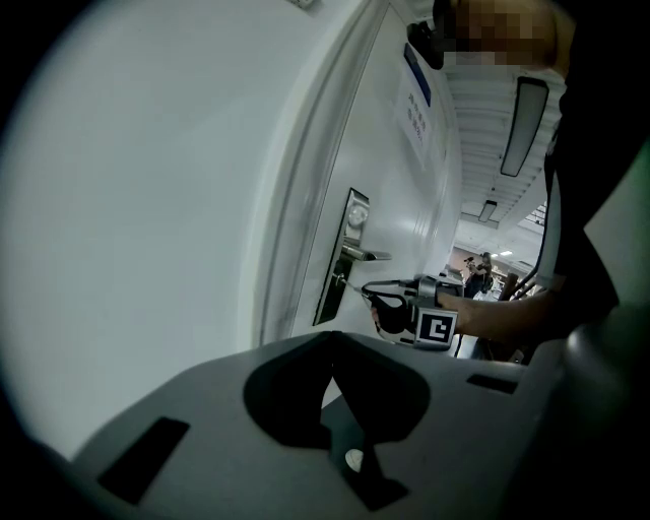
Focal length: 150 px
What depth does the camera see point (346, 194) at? 11.8 in
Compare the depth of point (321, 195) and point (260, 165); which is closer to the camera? Point (260, 165)
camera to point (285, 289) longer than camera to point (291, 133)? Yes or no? Yes
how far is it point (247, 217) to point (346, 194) 8.1 in
